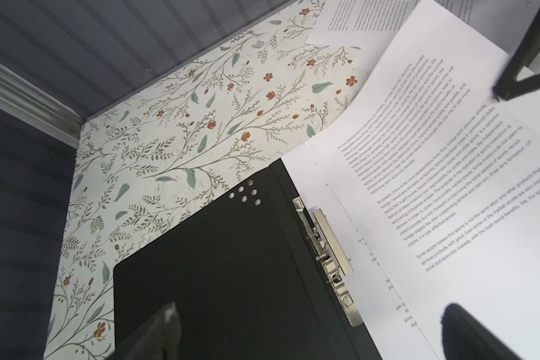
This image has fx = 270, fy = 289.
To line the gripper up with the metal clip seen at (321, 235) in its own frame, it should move 0.6 in to the right and 4.2 in down.
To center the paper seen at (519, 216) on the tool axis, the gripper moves 7.8 in to the right and 2.4 in down.
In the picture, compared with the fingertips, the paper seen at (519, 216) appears higher.
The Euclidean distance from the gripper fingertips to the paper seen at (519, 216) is 9.8 in.
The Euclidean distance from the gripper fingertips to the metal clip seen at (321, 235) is 7.9 in.
